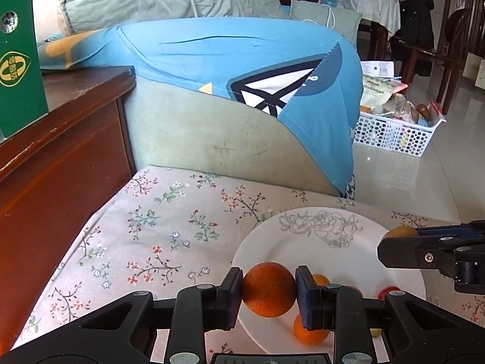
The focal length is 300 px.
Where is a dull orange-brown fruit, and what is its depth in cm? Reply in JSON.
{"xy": [267, 289], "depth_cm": 13.7}
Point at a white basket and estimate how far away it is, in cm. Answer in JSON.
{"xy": [381, 132], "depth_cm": 117.8}
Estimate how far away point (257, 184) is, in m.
0.397
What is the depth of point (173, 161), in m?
0.418
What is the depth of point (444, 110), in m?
1.753
